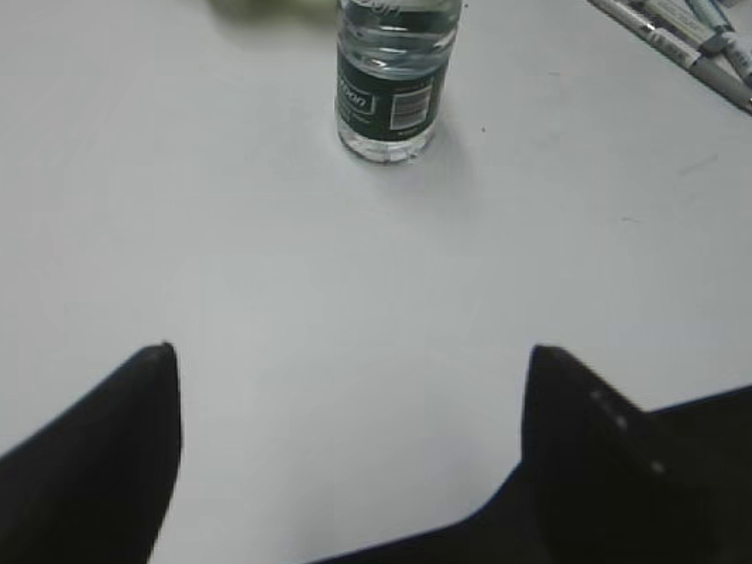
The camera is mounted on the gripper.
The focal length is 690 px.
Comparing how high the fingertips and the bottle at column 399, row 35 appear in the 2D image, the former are lower.
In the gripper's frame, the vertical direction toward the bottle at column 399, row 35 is up.
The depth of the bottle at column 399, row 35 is 310 mm.
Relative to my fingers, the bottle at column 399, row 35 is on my right.
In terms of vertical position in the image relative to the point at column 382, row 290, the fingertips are further down.
